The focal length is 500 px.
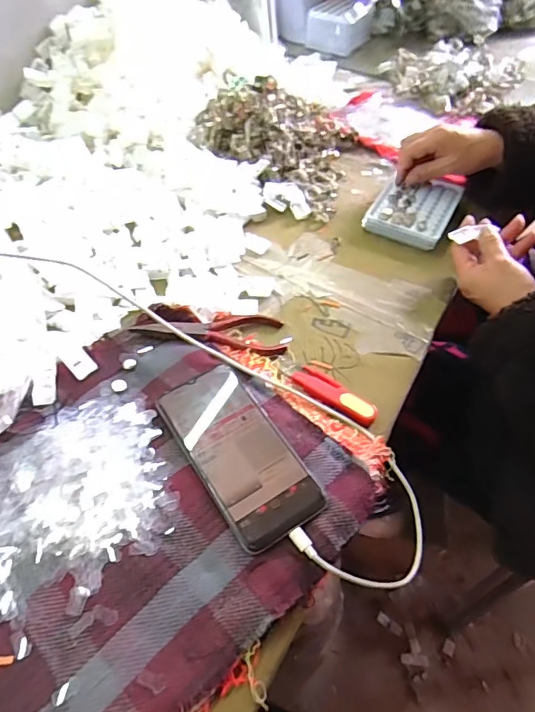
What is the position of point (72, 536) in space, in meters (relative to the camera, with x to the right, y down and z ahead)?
(-0.143, 0.132, 0.363)

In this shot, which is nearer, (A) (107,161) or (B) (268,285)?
(B) (268,285)

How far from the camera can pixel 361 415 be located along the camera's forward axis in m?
0.444

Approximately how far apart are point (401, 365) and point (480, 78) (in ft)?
2.122

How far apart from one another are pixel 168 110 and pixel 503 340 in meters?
0.568

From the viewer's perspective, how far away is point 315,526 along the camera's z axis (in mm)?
374

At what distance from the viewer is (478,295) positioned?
524 millimetres

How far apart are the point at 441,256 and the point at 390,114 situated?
0.350 meters

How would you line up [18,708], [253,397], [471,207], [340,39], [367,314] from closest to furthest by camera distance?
[18,708], [253,397], [367,314], [471,207], [340,39]

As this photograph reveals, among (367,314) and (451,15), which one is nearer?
(367,314)

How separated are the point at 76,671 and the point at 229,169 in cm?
55.5

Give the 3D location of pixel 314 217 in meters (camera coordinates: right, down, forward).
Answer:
(0.061, -0.180, 0.643)

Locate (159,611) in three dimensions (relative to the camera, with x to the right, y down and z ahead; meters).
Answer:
(-0.074, 0.174, 0.339)

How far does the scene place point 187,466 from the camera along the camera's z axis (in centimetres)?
40.0

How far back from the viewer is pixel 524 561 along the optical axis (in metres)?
0.628

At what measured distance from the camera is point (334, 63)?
3.065 feet

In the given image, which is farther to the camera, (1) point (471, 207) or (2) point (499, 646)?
(2) point (499, 646)

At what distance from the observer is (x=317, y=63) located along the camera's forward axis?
3.069 feet

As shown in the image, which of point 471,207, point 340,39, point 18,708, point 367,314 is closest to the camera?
point 18,708

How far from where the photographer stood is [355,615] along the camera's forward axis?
1023 millimetres

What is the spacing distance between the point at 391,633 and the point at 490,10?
129.2cm

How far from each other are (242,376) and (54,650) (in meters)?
0.248

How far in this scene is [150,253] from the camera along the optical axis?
1.883 ft
